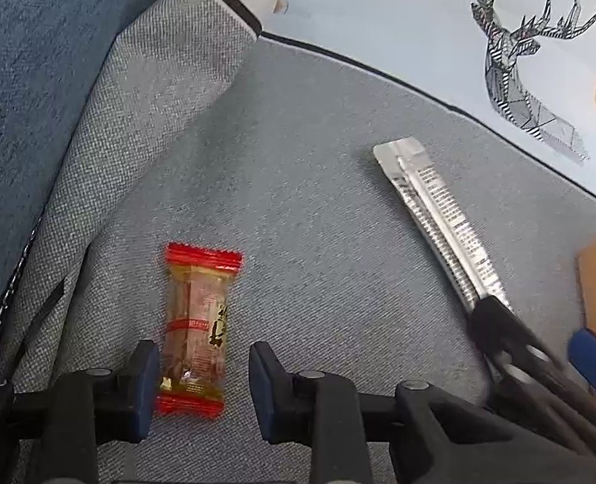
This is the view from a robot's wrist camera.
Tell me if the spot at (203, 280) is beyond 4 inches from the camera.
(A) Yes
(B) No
(A) Yes
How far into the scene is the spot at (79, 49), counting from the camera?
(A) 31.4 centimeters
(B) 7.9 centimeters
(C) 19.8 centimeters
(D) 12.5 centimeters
(D) 12.5 centimeters
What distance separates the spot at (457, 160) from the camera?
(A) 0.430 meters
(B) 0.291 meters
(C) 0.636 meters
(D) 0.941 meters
(B) 0.291 meters
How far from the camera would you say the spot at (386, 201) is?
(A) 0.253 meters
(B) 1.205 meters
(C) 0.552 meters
(A) 0.253 meters
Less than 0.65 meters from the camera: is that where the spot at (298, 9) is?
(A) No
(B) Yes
(B) Yes
